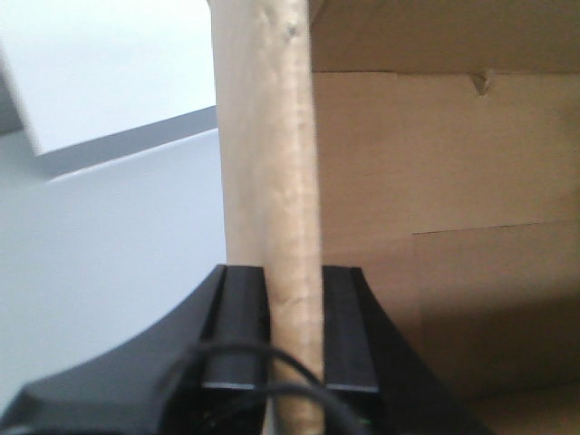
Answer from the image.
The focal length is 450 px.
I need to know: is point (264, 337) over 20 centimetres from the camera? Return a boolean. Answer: False
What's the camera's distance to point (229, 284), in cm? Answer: Approximately 9.7 centimetres
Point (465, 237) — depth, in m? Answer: Approximately 0.355 metres
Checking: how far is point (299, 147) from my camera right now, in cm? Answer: Approximately 8.9 centimetres
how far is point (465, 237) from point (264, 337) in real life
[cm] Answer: Approximately 30.8 centimetres
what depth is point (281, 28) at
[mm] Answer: Approximately 90 millimetres
